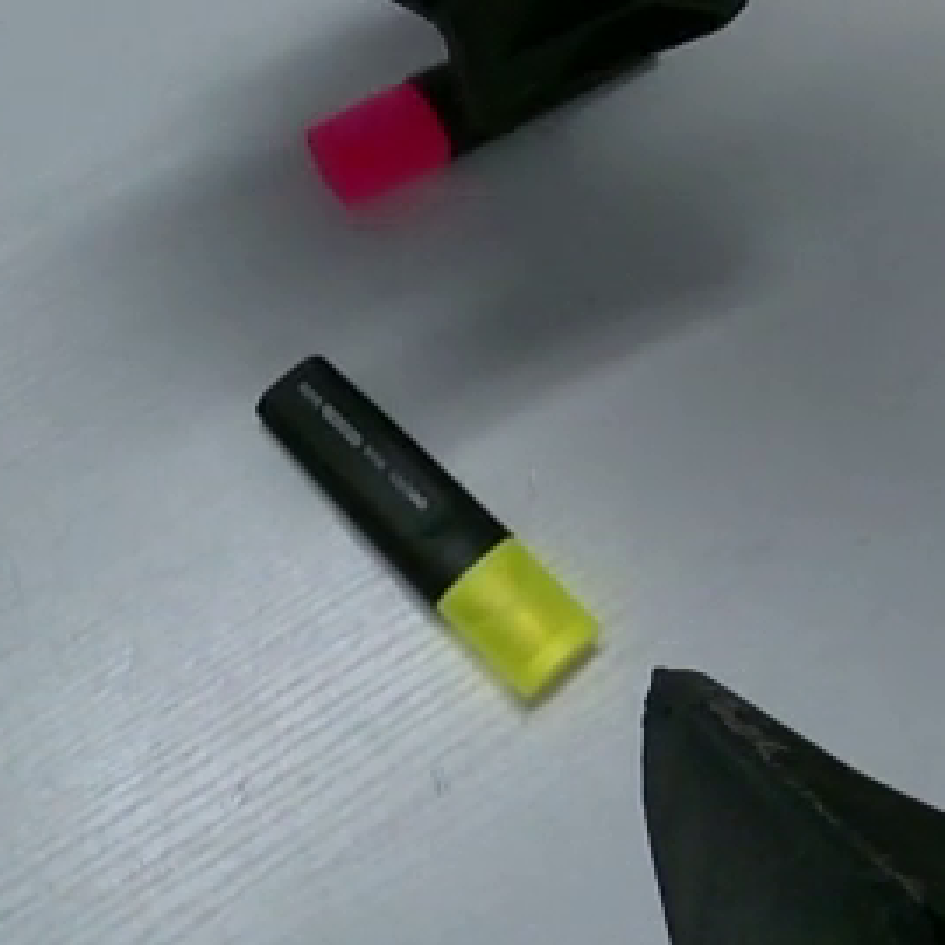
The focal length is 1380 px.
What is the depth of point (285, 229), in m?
0.389
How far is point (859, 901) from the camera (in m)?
0.088
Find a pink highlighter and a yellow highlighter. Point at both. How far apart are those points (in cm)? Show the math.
Pink highlighter: at (379, 138), depth ≈ 37.7 cm
Yellow highlighter: at (425, 526), depth ≈ 34.4 cm
Offset across the image ≈ 10.8 cm
Depth offset = 37.7 - 34.4 = 3.3 cm
Total distance = sqrt(offset across the image^2 + depth offset^2) = sqrt(10.8^2 + 3.3^2) = 11.3 cm
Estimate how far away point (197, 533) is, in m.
0.362
